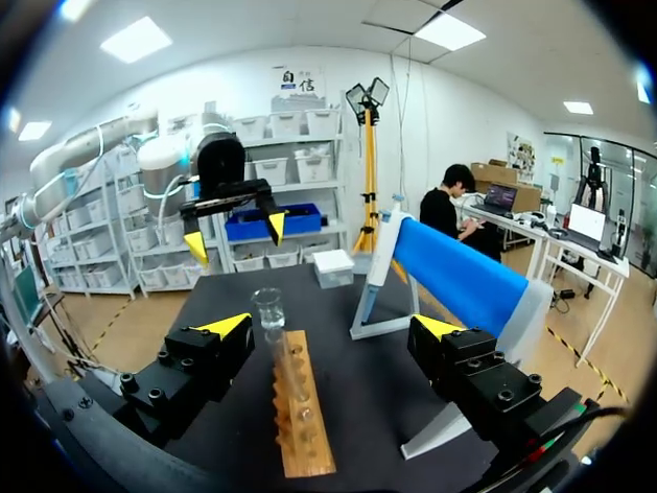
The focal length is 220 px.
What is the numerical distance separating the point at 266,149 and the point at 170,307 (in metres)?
1.852

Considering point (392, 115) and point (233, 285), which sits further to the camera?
point (392, 115)

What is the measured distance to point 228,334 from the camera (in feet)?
0.261

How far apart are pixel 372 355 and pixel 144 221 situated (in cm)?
284.6

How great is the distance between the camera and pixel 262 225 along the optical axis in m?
1.804

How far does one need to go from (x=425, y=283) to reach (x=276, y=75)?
257.8 centimetres

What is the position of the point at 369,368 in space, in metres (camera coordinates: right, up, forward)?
(0.075, -0.228, 0.363)

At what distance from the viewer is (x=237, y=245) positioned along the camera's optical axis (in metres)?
2.126

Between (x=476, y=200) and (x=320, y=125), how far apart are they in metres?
1.671

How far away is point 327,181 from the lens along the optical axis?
188.6cm

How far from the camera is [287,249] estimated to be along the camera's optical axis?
7.276 feet

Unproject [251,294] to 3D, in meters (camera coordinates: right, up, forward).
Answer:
(-0.234, -0.144, 0.629)

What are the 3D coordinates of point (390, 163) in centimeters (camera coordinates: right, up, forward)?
(72.6, 97.9, 240.5)

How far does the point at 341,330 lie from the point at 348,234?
67.70 inches

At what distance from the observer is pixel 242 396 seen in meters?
0.303

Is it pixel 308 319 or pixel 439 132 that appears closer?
pixel 308 319

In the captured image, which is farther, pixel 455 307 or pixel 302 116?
pixel 302 116

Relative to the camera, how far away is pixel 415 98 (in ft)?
7.194

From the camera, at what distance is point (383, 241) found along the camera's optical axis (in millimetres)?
322

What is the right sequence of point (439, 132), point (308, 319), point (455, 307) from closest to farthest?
point (455, 307)
point (308, 319)
point (439, 132)

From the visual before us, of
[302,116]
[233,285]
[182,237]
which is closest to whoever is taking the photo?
[233,285]

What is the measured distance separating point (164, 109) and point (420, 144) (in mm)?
3200

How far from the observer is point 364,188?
96.43 inches
